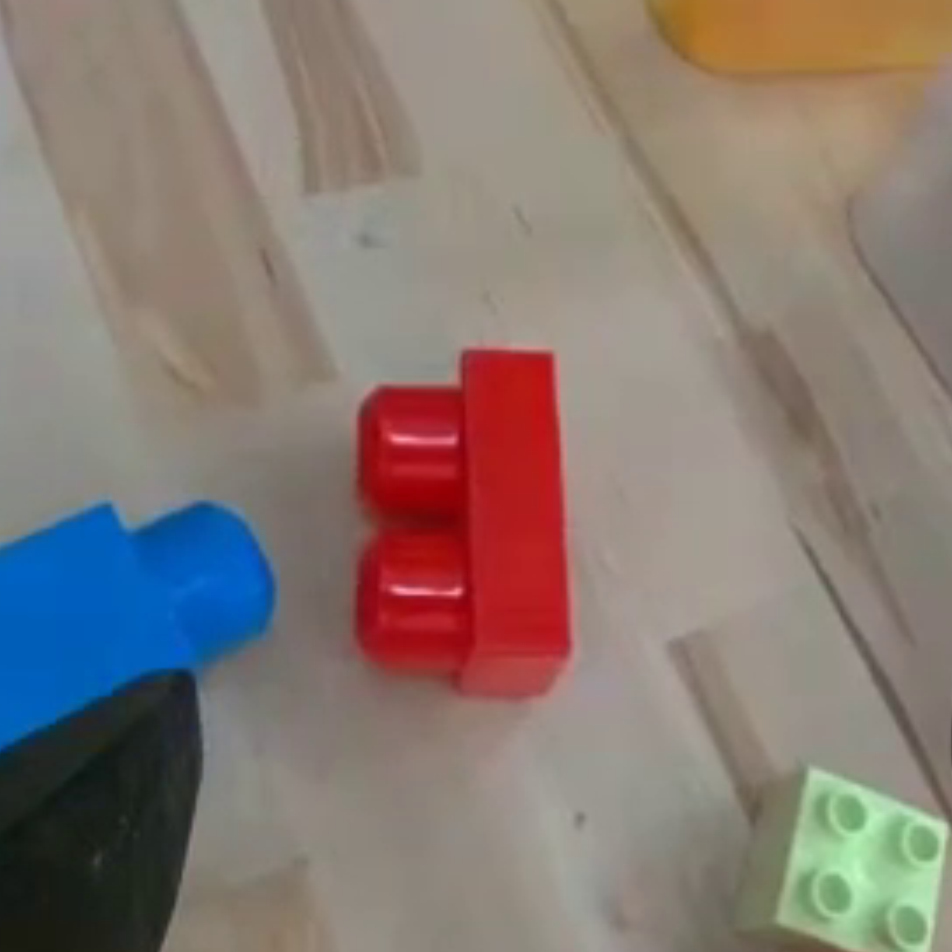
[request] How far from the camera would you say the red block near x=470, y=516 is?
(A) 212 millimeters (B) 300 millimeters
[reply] (A) 212 millimeters
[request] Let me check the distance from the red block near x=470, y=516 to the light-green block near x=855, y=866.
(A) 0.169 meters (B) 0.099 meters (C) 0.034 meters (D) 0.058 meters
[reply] (B) 0.099 meters
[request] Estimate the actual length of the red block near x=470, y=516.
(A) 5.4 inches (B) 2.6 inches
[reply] (B) 2.6 inches
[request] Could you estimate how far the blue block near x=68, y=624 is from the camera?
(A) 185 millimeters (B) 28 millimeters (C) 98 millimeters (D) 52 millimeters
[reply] (A) 185 millimeters
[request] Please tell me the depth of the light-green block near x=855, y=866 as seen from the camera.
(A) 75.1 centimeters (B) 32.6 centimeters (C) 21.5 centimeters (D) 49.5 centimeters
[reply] (C) 21.5 centimeters
